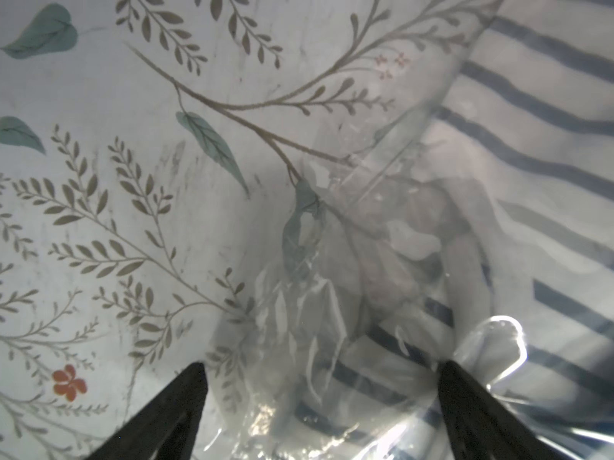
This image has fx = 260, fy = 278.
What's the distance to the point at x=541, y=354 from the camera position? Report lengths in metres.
Close to 0.09 m.
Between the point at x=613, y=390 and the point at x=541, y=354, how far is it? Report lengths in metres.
Somewhere around 0.03 m.
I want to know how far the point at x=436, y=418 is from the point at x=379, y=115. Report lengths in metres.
Approximately 0.11 m.
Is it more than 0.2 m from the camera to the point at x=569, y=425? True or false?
false
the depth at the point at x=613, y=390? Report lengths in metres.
Approximately 0.09 m.
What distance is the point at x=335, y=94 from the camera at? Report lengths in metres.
Estimated at 0.10 m.
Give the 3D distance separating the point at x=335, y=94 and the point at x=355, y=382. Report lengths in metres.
About 0.10 m apart.
